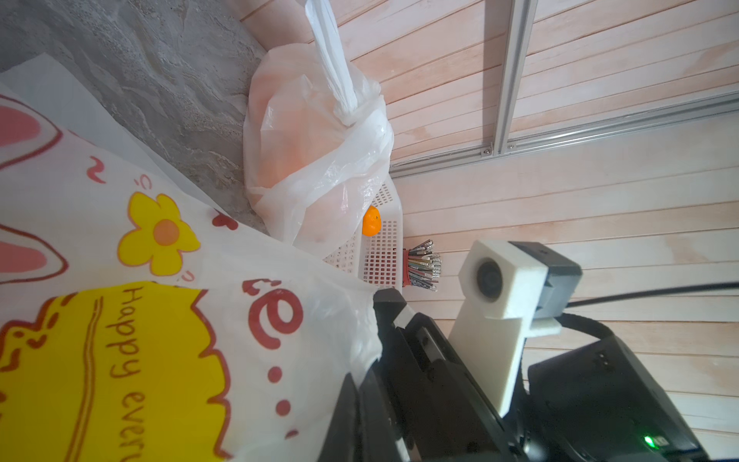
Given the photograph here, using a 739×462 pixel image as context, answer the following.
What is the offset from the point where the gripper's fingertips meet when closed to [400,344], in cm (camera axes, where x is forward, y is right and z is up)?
(6.7, 2.3, -1.3)

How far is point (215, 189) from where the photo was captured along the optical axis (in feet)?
0.988

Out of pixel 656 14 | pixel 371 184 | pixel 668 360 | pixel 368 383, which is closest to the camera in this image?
pixel 368 383

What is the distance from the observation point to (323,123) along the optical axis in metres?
0.293

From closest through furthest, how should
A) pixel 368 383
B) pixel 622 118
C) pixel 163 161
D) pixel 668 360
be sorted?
pixel 368 383 < pixel 163 161 < pixel 668 360 < pixel 622 118

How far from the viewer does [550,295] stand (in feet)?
0.372

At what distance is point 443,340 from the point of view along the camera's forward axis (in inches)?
5.77

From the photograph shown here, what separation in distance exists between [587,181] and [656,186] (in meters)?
0.132

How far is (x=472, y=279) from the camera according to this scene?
0.129 m

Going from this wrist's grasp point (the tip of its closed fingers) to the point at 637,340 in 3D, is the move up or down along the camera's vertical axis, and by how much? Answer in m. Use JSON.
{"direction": "down", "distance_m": 0.173}

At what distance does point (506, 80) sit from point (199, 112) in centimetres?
50.4

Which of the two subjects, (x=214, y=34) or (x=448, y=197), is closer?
(x=214, y=34)

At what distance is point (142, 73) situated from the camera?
24.0 centimetres

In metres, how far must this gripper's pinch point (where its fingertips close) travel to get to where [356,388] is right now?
0.014

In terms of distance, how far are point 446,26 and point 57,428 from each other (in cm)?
56.4

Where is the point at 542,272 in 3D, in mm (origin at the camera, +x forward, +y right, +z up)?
(110, 77, -14)

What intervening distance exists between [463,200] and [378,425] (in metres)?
0.772

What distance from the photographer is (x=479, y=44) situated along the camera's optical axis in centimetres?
45.3

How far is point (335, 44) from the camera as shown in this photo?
189 mm

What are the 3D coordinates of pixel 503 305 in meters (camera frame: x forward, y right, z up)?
(0.112, 0.061, -0.028)

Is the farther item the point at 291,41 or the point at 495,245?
the point at 291,41

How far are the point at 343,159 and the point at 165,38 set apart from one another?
21.4 cm

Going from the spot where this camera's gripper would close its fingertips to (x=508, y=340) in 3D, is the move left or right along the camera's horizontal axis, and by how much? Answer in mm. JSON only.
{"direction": "right", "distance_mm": 65}

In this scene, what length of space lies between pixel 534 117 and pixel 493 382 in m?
0.712

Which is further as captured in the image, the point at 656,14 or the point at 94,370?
the point at 656,14

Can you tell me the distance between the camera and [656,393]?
107mm

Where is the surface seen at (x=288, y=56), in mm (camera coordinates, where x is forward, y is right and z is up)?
(323, -92, 211)
